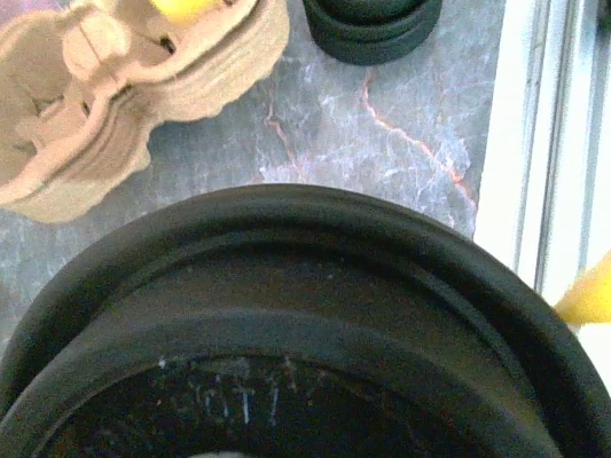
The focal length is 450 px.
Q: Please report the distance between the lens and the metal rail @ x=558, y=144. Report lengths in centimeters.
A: 27.7cm.
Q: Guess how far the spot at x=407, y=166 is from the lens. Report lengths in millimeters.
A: It's 289mm away.
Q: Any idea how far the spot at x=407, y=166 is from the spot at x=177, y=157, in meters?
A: I'd say 0.159m.
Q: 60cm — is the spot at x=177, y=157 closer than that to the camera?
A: Yes
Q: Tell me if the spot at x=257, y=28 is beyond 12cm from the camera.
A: Yes
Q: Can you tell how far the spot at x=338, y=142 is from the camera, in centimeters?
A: 30.1cm, roughly.
